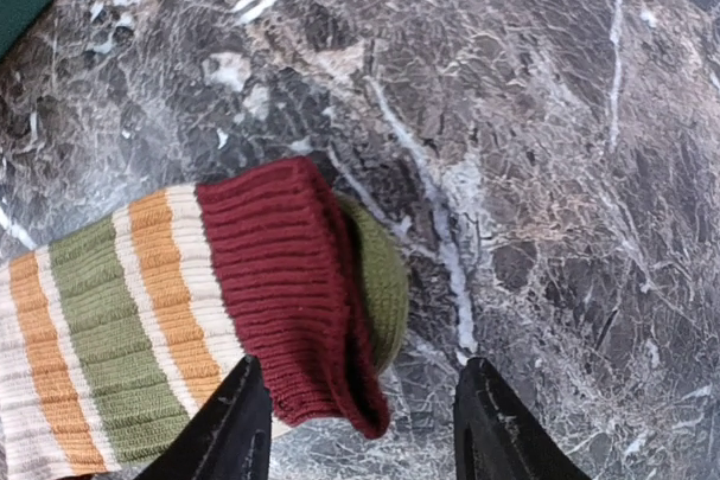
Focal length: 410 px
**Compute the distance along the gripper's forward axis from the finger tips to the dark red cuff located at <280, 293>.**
Roughly 2.3 centimetres.

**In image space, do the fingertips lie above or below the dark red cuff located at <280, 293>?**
In the picture, the fingertips are below the dark red cuff located at <280, 293>.

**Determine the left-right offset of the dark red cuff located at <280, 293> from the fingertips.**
About 2.0 centimetres left.

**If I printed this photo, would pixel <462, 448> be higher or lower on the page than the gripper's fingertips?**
In the photo, pixel <462, 448> appears lower than the gripper's fingertips.

